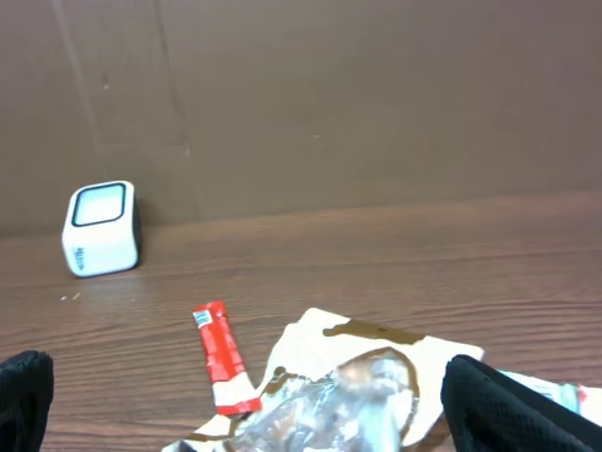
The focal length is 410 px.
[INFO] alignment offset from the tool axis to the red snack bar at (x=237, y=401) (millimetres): 10 to the left; 175 down
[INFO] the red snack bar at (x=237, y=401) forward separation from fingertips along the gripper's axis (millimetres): 149
